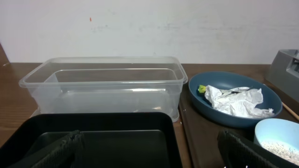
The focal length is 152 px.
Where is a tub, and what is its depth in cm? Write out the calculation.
Position in the image: (105, 84)
Opposite edges: (21, 80), (181, 90)
Span in pixels = sqrt((181 - 21)**2 + (90 - 80)**2) = 160 px
Physical span ~ 31.2 cm
Distance from the camera = focal length * physical span / span in pixels = 152 * 31.2 / 160 = 29.6 cm
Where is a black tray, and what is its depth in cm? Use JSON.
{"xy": [103, 139], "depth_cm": 29.2}
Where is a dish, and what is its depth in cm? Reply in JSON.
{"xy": [216, 116], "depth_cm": 31.8}
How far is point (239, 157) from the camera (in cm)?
7.3
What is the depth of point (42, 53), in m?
0.591
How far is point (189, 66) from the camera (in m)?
0.606
